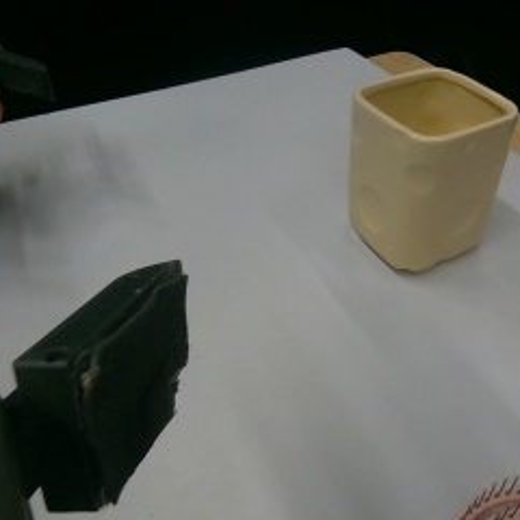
Want the cream square cup closer to the image centre? Push it from which side, left or right?
Right
If a pan meant to centre the cream square cup went the wrong way, which edge of the view would the cream square cup drift toward, left or right?
Right
